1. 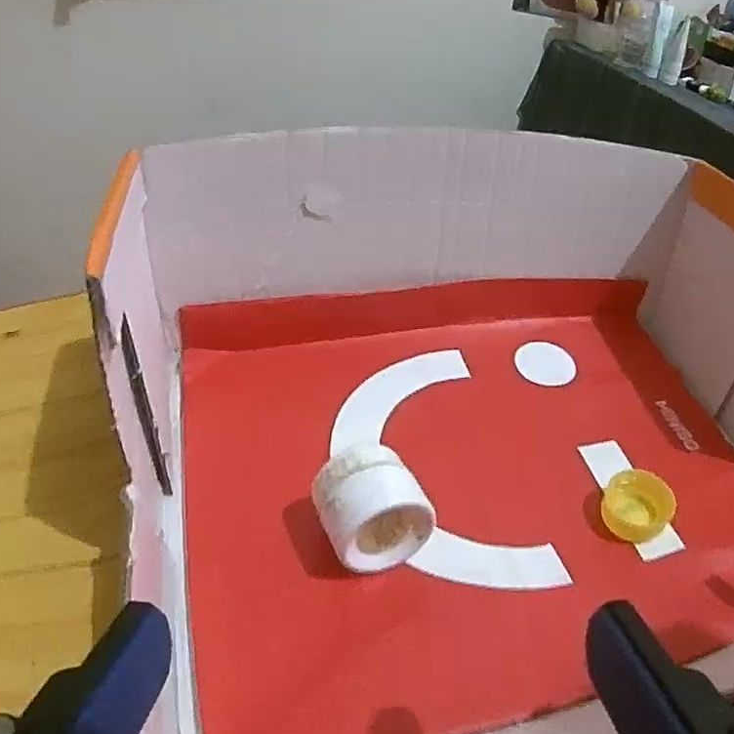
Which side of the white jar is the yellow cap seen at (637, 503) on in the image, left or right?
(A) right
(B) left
(A)
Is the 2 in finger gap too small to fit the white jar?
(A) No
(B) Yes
(A)
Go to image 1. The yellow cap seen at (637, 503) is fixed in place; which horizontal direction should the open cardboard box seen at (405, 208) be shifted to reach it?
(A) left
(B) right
(B)
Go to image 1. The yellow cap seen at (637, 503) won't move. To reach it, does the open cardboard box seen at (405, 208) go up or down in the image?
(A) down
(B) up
(A)
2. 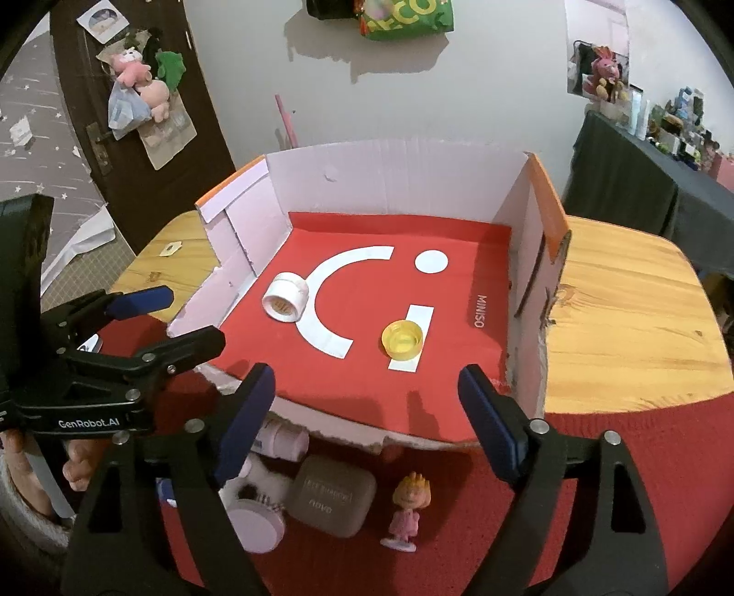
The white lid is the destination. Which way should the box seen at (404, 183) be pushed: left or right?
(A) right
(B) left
(B)
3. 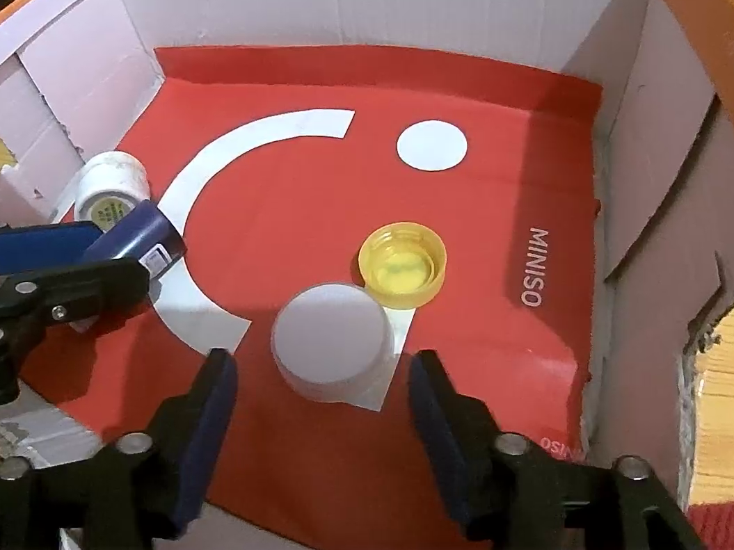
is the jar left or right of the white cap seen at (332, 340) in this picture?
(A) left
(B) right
(A)
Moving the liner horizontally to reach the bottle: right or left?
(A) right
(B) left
(B)
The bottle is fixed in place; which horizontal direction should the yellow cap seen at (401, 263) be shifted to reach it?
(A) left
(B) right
(A)
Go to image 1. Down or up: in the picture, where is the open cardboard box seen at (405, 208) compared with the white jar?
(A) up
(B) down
(A)
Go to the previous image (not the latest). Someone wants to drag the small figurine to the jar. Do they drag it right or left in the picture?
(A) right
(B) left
(B)
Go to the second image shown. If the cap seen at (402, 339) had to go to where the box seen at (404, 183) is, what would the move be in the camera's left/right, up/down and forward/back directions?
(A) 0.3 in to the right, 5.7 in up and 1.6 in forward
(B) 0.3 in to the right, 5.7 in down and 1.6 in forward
(A)
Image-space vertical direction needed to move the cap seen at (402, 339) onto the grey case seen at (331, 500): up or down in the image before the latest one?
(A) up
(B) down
(B)
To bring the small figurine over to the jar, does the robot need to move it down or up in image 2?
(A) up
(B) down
(A)
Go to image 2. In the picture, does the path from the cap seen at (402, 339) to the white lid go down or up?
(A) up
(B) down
(B)
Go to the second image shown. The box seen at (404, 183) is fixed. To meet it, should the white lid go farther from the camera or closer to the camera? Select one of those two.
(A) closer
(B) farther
(B)
